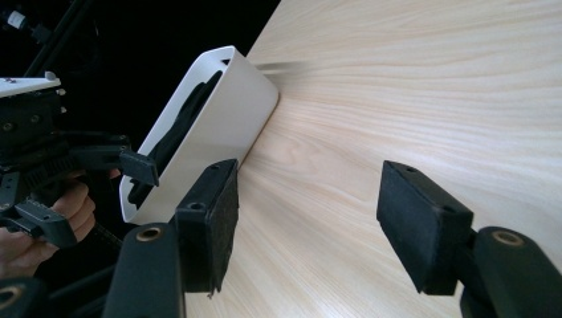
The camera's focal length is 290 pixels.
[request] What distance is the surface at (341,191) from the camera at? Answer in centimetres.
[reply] It's roughly 26.4 cm from the lens.
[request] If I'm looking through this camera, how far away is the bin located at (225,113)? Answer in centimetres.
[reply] Around 37.5 cm.
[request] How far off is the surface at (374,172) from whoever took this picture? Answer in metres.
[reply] The surface at (374,172) sits about 0.247 m away.
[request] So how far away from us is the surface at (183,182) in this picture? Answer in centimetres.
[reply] 36.6 cm, roughly.
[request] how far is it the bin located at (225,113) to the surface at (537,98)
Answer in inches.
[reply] It's about 12.0 in.
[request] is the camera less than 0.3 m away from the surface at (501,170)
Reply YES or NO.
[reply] YES
